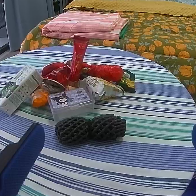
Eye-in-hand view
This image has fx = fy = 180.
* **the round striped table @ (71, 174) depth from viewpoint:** 23.5 cm.
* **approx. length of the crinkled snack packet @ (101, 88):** 9.1 cm.
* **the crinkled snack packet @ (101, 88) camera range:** 37.0 cm.
